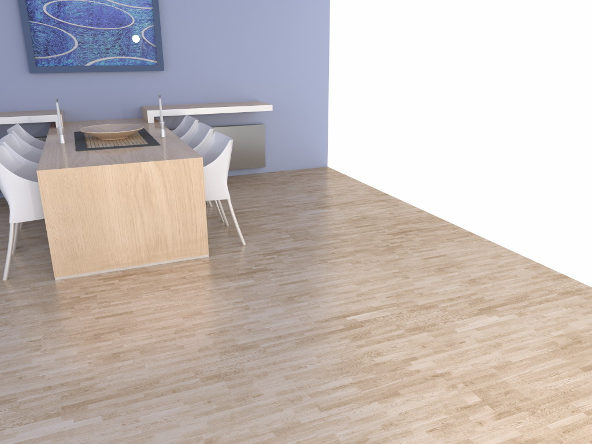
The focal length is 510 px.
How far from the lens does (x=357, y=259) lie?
11.8 feet

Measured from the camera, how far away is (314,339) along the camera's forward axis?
8.54 ft

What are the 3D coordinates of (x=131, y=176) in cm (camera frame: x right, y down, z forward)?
(-105, -29, 328)

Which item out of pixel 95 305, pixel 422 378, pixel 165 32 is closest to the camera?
pixel 422 378

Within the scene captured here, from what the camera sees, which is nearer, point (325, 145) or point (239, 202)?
point (239, 202)

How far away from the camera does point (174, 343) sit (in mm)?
2573

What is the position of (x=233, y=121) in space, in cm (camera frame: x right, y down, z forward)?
(-71, -114, 582)

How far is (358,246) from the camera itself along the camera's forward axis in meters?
3.83

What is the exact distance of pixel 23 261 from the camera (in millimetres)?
3583

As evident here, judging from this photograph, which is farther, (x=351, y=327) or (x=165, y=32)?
(x=165, y=32)

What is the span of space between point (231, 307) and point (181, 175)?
3.31 feet

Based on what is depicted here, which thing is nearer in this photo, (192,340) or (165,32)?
(192,340)

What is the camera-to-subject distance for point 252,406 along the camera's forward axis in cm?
212

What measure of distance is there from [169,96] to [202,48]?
0.62 meters

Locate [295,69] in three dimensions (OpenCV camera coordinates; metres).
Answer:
(-0.01, -1.76, 5.91)

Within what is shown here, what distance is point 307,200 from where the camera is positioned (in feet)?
16.4

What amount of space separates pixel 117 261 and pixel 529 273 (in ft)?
8.92

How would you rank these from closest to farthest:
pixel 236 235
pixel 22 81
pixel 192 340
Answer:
pixel 192 340, pixel 236 235, pixel 22 81

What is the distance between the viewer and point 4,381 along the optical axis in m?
2.29

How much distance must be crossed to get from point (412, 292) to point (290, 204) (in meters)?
2.00

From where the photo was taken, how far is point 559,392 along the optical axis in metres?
2.20

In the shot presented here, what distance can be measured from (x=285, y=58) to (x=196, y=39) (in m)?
1.02

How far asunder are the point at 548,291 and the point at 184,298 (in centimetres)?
220
